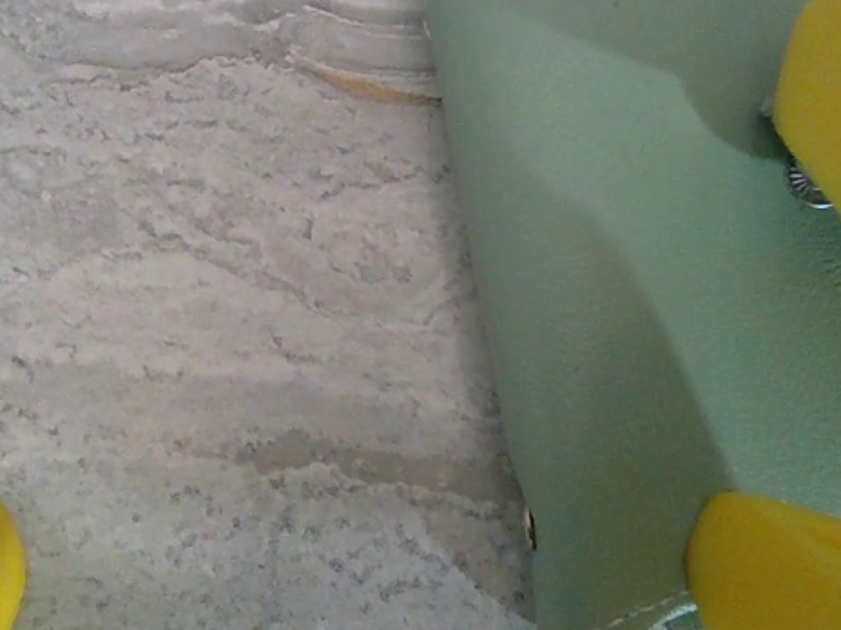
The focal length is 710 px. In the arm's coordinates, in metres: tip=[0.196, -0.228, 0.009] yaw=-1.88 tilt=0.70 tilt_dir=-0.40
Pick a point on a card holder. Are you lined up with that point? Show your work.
Card holder: pixel (606, 295)
Spot straight below the gripper: (350, 542)
Error right in the image ≈ 0.032 m
Error up in the image ≈ 0.032 m
Image right, in the arm's axes = (cos(yaw), sin(yaw)) = (cos(-1.88), sin(-1.88)) = (-0.304, -0.953)
Image up, in the arm's axes = (-sin(yaw), cos(yaw)) = (0.953, -0.304)
Move = error right · image right + error up · image up = 0.032 · (-0.304, -0.953) + 0.032 · (0.953, -0.304) = (0.021, -0.040) m
Goal = tip + move = (0.196, -0.228) + (0.021, -0.040) = (0.217, -0.268) m
Distance to move = √(0.021² + (-0.040)²) = 0.045 m
Lined up (within 0.02 m)? 0.045 ≥ 0.02, so no
